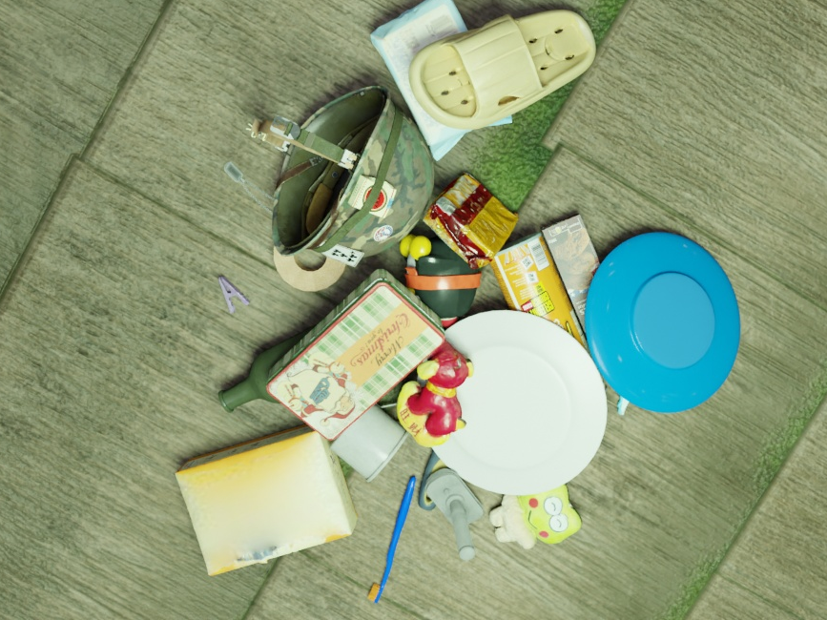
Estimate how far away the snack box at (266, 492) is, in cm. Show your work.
Opposite edges: (191, 523), (343, 475)
Physical size ≈ 20.6 cm
Apparent size = √((343 − 191)² + (523 − 475)²) = 159 px
Focal length ≈ 880 px
Depth = focal length × physical size / apparent size = 880 × 20.6 / 159 = 114.0 cm
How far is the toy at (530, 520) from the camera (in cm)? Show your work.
Opposite edges: (494, 532), (580, 516)
Physical size ≈ 11.4 cm
Apparent size = √((580 − 494)² + (532 − 516)²) = 87 px
Depth = focal length × physical size / apparent size = 880 × 11.4 / 87 = 115.3 cm
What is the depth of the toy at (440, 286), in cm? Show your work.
Opposite edges: (401, 239), (469, 309)
Physical size ≈ 12.1 cm
Apparent size = √((469 − 401)² + (309 − 239)²) = 98 px
Depth = focal length × physical size / apparent size = 880 × 12.1 / 98 = 108.7 cm
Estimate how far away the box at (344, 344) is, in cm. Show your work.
Opposite edges: (292, 412), (417, 298)
Physical size ≈ 20.2 cm
Apparent size = √((417 − 292)² + (412 − 298)²) = 169 px
Depth = focal length × physical size / apparent size = 880 × 20.2 / 169 = 105.2 cm
